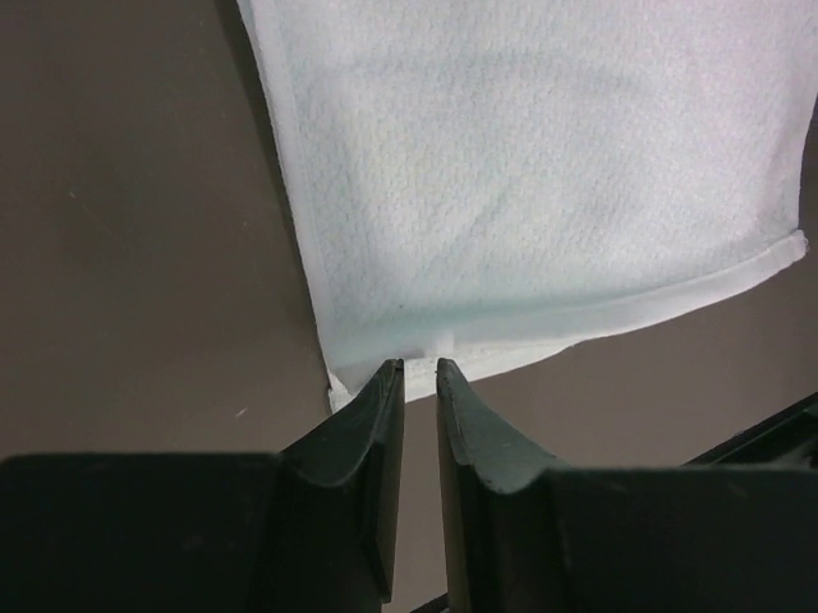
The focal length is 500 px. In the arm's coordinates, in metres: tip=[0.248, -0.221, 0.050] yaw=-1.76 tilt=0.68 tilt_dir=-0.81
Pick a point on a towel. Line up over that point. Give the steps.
Towel: pixel (524, 179)
Going straight down, the gripper lands at: (379, 332)
Error right in the image ≈ 0.056 m
Error up in the image ≈ 0.052 m
Image right, in the arm's axes = (cos(yaw), sin(yaw)) = (cos(-1.76), sin(-1.76)) = (-0.188, -0.982)
Image up, in the arm's axes = (-sin(yaw), cos(yaw)) = (0.982, -0.188)
Move = error right × image right + error up × image up = 0.056 × (-0.188, -0.982) + 0.052 × (0.982, -0.188) = (0.041, -0.065) m
Goal = tip + move = (0.248, -0.221) + (0.041, -0.065) = (0.289, -0.286) m
Length of the move = √(0.041² + (-0.065)²) = 0.077 m
Lined up to begin with (within 0.02 m)? 0.077 ≥ 0.02, so no
